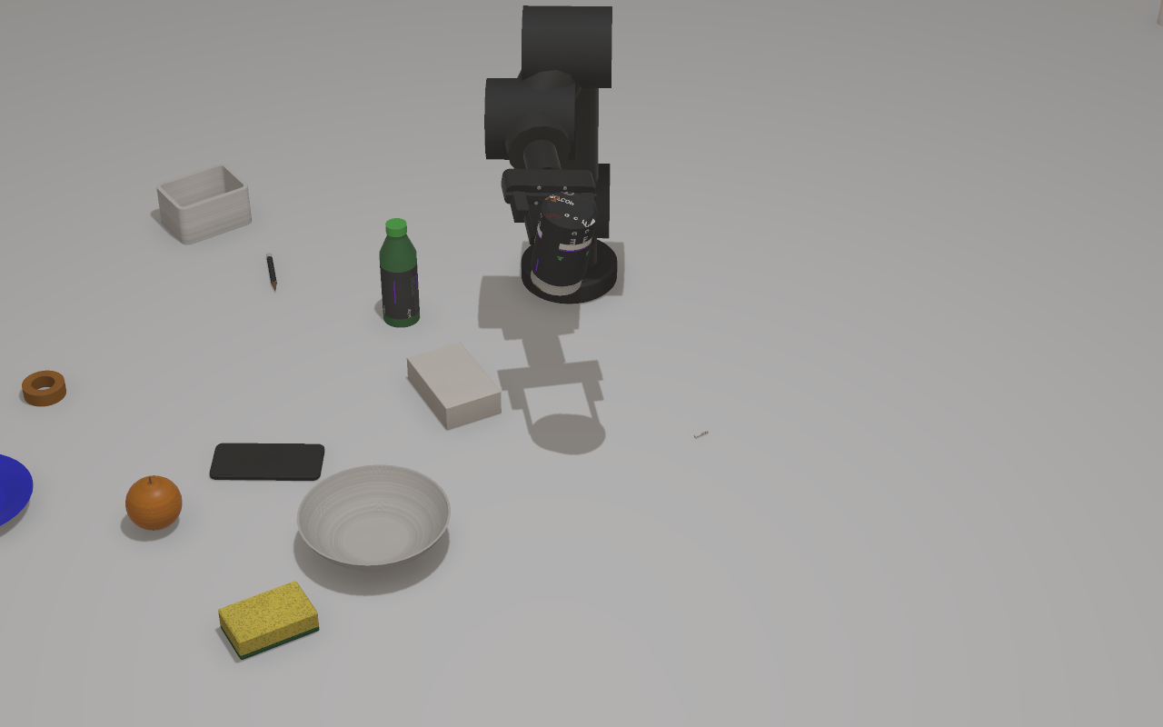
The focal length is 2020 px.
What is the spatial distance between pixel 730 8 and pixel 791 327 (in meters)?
1.015

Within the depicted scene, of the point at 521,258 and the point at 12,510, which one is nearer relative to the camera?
the point at 12,510

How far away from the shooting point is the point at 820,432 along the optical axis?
2740mm

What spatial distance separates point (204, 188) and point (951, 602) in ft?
4.523

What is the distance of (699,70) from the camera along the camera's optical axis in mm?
3558

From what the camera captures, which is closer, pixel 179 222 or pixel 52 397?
pixel 52 397

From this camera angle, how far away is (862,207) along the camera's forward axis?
3.197m

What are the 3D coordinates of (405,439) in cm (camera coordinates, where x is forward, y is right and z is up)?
(272.5, -23.7, -10.2)

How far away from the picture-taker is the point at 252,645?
238.5cm

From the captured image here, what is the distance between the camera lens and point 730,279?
3034 mm

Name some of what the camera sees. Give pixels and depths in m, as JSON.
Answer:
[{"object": "bowl", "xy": [373, 517], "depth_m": 2.590}, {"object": "bottle", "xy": [399, 276], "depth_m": 2.879}]

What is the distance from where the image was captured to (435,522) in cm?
255.5

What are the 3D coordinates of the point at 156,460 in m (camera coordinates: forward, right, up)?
(2.688, -0.564, -0.129)

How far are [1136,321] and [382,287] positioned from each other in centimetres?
109.6

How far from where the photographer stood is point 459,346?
2.830 metres

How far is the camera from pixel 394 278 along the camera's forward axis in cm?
288.1

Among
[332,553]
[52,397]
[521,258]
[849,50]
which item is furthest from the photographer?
[849,50]

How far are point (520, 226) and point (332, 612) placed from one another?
2.917 ft
